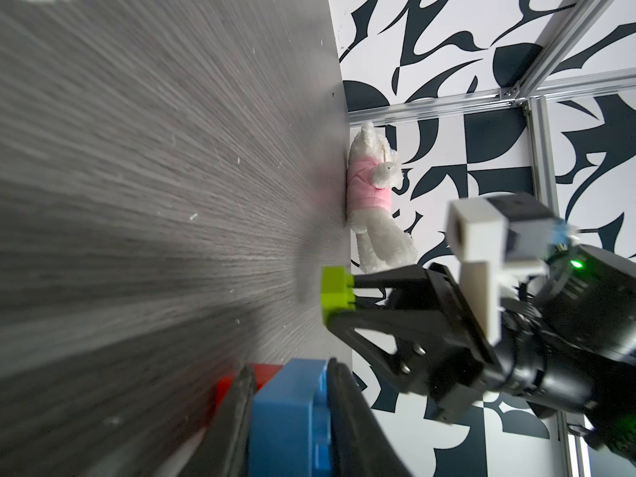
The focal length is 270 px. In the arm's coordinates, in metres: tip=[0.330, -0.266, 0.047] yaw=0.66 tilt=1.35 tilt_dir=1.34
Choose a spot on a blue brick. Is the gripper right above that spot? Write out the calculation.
Blue brick: pixel (287, 417)
Where the gripper would land: (212, 373)
Gap right in the picture ≈ -0.017 m, ignoring height (the point only appears right of the landing spot because of the viewpoint)
Gap up in the picture ≈ -0.004 m
Picture right, in the arm's axes = (cos(yaw), sin(yaw)) = (cos(0.66), sin(0.66)) = (0.790, 0.613)
Picture up, in the arm's axes = (-sin(yaw), cos(yaw)) = (-0.613, 0.790)
Move = gap right · picture right + gap up · picture up = -0.017 · (0.790, 0.613) + (-0.004) · (-0.613, 0.790) = (-0.011, -0.014) m
New position = tip + move = (0.330, -0.266) + (-0.011, -0.014) = (0.319, -0.280) m
Distance to move = √((-0.011)² + (-0.014)²) = 0.018 m
Lined up (within 0.02 m)? 0.018 < 0.02, so yes
